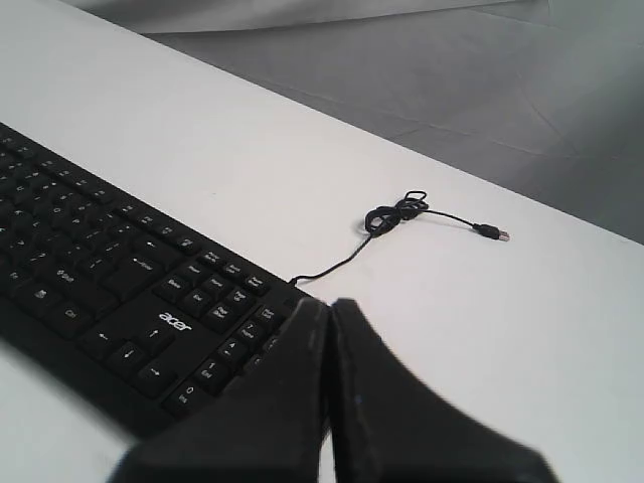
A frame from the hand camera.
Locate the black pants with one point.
not in this picture
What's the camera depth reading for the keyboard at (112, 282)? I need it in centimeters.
about 31.9 cm
